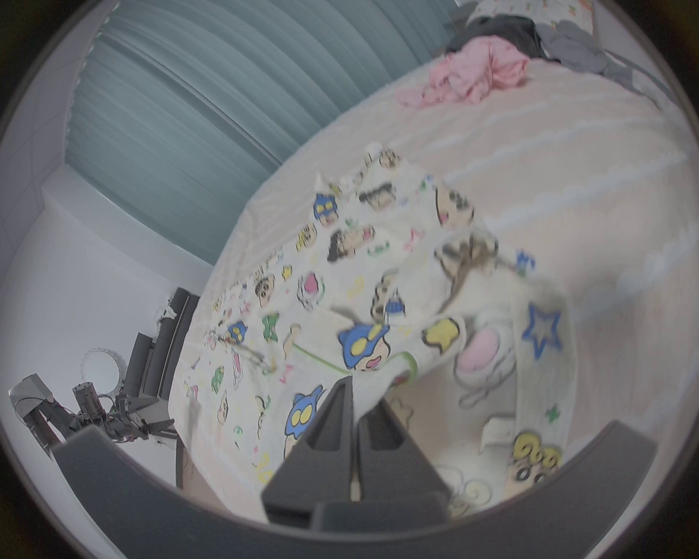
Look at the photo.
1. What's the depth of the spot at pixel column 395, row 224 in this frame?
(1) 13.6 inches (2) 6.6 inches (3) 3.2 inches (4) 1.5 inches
(2) 6.6 inches
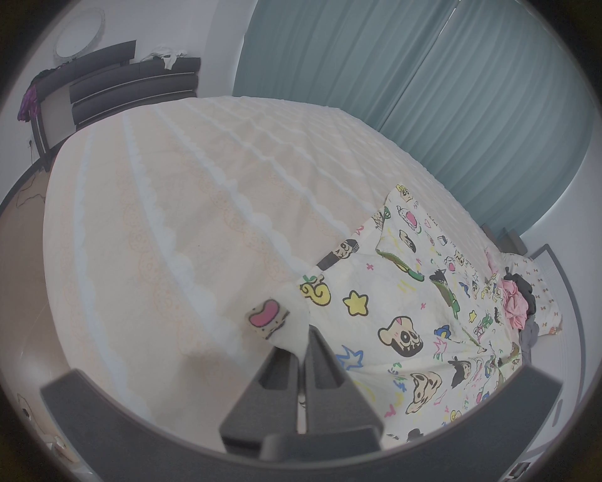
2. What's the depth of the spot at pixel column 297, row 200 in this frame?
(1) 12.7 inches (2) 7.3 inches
(2) 7.3 inches
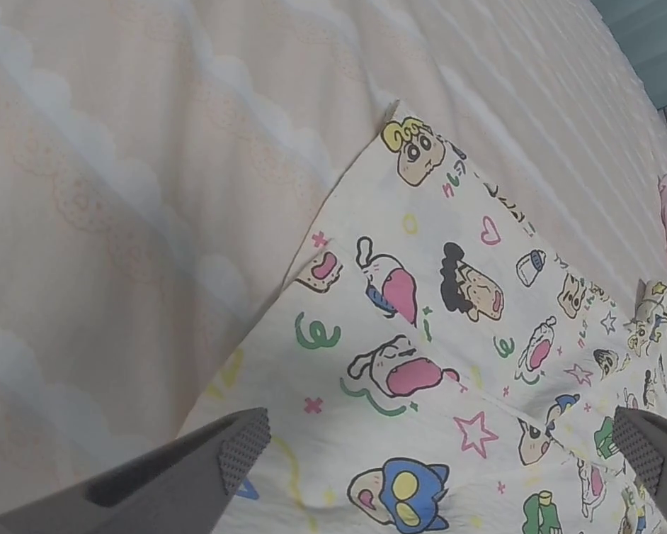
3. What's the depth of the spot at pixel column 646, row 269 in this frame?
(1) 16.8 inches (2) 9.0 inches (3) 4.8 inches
(1) 16.8 inches
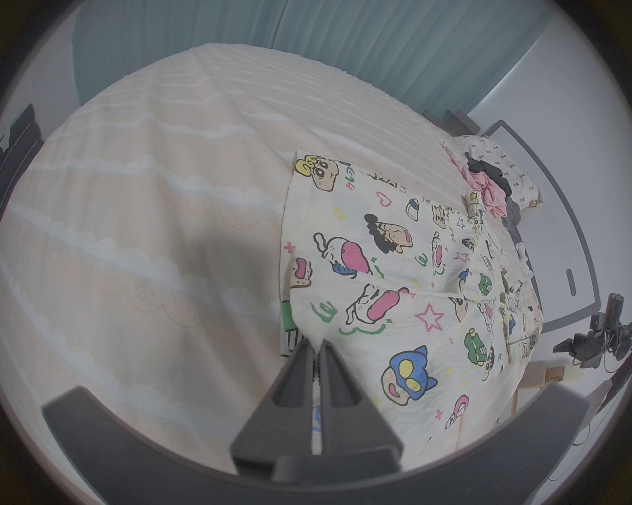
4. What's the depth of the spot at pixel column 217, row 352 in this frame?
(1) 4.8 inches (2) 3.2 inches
(2) 3.2 inches
